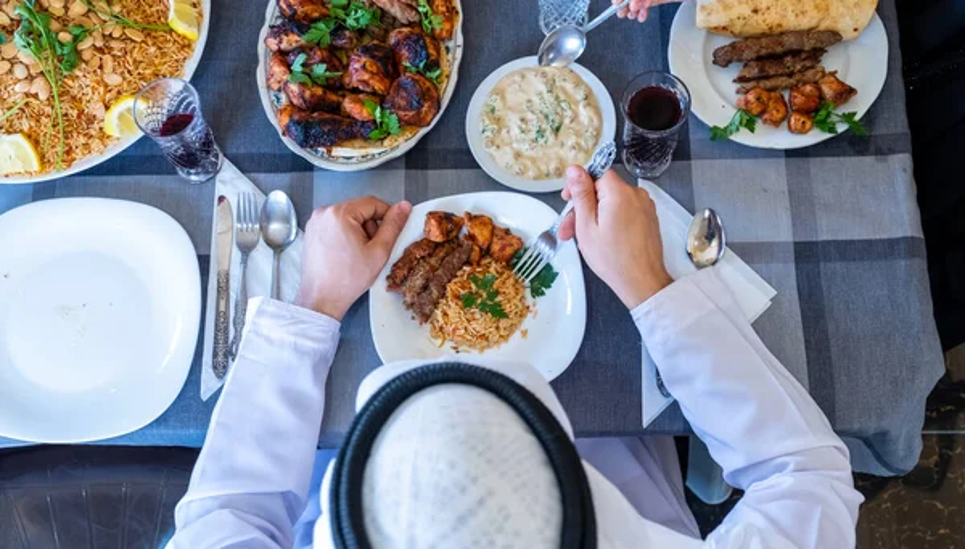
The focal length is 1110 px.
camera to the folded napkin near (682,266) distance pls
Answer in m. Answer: 1.290 metres
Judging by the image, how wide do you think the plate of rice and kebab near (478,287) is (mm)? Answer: 239 millimetres
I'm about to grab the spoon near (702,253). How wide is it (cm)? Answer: 4.2 centimetres
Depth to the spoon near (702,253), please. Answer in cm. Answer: 128.3 centimetres
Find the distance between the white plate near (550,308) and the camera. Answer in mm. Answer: 1279 millimetres
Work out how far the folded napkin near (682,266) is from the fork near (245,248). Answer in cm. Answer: 51.5 centimetres
